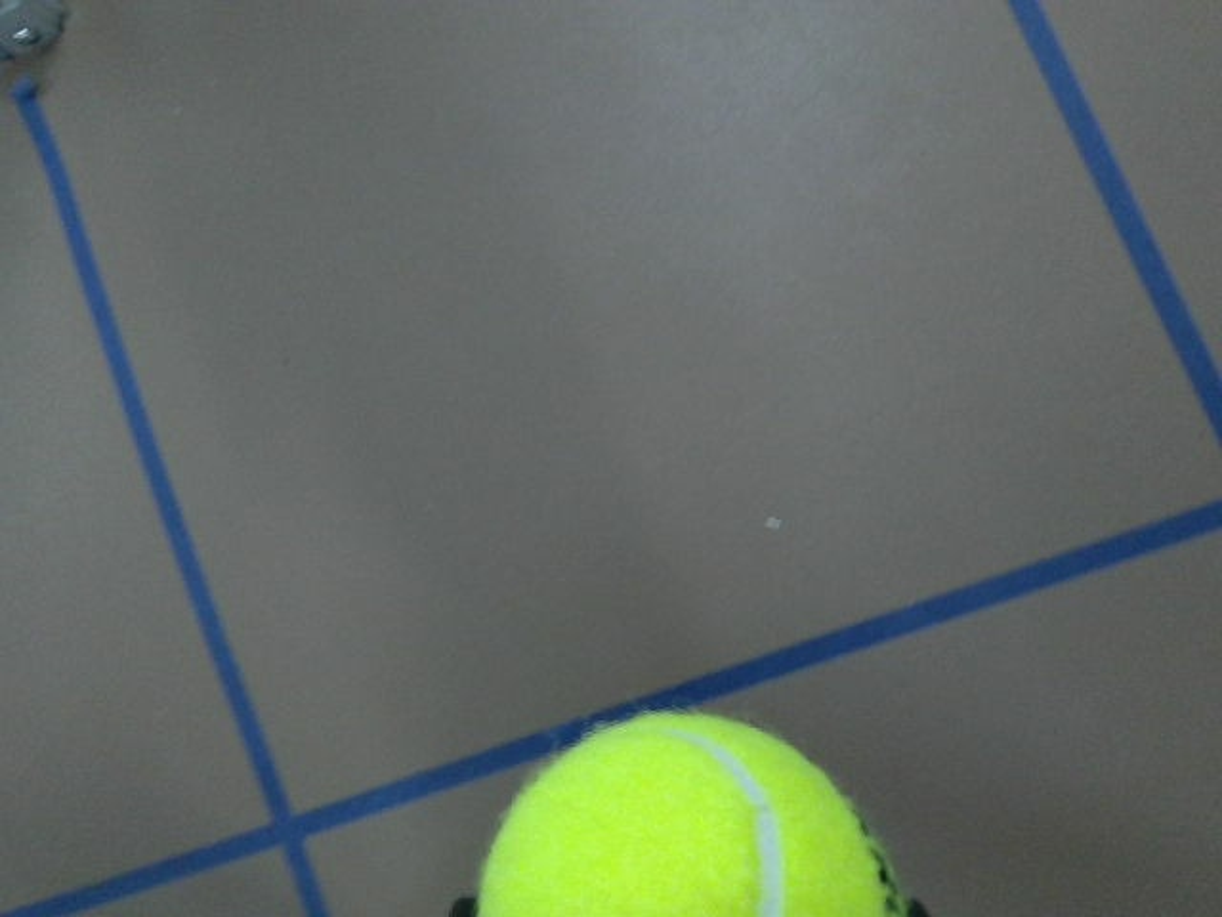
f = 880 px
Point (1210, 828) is zero centimetres above the work surface.
